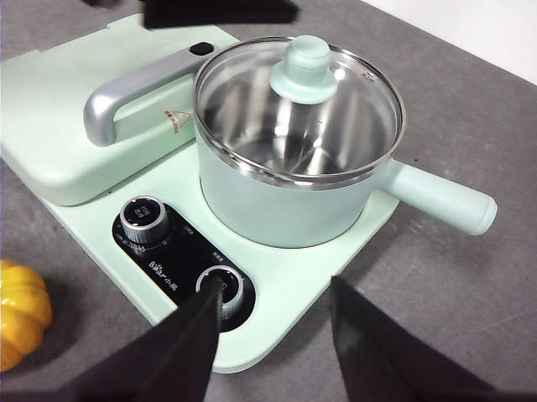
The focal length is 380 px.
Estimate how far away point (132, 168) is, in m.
0.325
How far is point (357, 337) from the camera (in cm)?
9.1
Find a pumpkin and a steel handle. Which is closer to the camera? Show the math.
Pumpkin: pixel (27, 309), depth ≈ 26.7 cm
Steel handle: pixel (144, 79), depth ≈ 30.4 cm
Compare the depths: 26.7 < 30.4
Closer: pumpkin
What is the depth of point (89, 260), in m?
0.340
